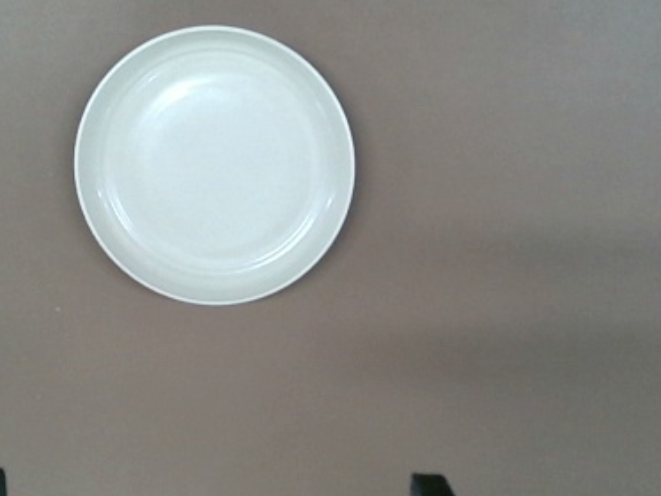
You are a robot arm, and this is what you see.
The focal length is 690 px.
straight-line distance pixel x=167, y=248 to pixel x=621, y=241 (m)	0.343
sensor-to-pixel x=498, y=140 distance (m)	0.517
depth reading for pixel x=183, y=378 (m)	0.538
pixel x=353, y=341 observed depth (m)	0.542
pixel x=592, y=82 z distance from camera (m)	0.513
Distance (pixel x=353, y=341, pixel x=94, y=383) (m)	0.209
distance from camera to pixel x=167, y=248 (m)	0.505
